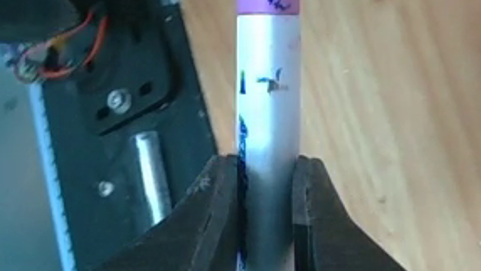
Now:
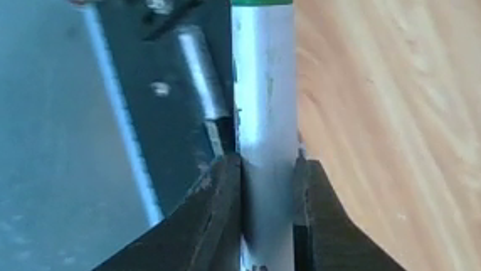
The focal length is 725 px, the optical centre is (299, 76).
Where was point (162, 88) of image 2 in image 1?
[107, 188]
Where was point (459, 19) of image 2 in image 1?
[434, 189]
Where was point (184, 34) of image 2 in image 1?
[139, 139]
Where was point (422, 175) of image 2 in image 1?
out of view
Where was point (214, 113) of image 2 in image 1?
hidden
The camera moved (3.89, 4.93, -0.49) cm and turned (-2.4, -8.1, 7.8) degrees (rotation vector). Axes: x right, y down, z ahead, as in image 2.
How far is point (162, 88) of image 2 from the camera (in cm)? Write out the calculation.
Same point in image 1: (107, 188)
Lens distortion: small
Without the rotation = (107, 188) rotated by (2.4, 8.1, -7.8) degrees = (228, 172)
Parallax in y = 172 - 88 = 84 px
Pixels from centre = 172 - 76 = 96 px
Depth = (focal length · move down - pixels from centre · move ahead) / parallax = (725 · 4.93 - 96 · (-0.49)) / 84 = (3574.25 - (-47.04)) / 84 = 3621.29 / 84 = 43.1 cm
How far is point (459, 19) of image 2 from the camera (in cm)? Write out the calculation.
Same point in image 1: (434, 189)
Lens distortion: small
Without the rotation = (434, 189) rotated by (2.4, 8.1, -7.8) degrees = (555, 135)
Parallax in y = 135 - 19 = 116 px
Pixels from centre = 135 - 76 = 59 px
Depth = (focal length · move down - pixels from centre · move ahead) / parallax = (725 · 4.93 - 59 · (-0.49)) / 116 = (3574.25 - (-28.91)) / 116 = 3603.16 / 116 = 31.1 cm
